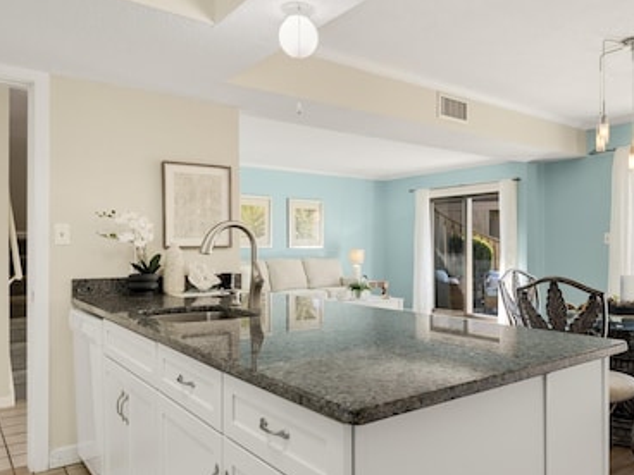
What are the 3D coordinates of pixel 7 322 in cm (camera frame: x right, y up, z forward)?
(-223, -62, 416)

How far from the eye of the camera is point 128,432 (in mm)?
2073

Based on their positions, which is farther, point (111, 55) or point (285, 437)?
point (111, 55)

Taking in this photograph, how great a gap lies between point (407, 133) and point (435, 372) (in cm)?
311

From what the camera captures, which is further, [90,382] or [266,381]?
[90,382]

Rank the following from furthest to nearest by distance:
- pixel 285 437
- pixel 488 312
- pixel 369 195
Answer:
1. pixel 369 195
2. pixel 488 312
3. pixel 285 437

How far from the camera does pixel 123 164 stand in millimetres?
3138

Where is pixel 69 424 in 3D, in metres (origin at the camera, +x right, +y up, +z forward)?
(-1.30, -1.00, 2.99)

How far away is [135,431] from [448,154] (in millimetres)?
5054

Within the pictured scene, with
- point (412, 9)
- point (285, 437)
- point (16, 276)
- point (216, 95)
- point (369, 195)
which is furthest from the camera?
point (369, 195)

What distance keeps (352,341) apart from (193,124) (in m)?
2.29

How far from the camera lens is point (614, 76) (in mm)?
3305

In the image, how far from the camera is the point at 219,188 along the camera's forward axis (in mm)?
3435

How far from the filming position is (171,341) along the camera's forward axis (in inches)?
62.0

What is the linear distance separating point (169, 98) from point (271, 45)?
115 cm

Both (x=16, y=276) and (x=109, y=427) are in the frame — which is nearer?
(x=109, y=427)

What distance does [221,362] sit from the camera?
1285 millimetres

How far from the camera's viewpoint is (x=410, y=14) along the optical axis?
2.62 m

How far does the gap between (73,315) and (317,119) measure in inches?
75.8

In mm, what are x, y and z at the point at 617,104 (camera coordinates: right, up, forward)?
(2516, 1122, 3945)

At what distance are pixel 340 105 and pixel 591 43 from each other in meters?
1.58

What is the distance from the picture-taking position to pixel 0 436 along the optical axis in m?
3.46

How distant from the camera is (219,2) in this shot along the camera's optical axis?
6.86 ft
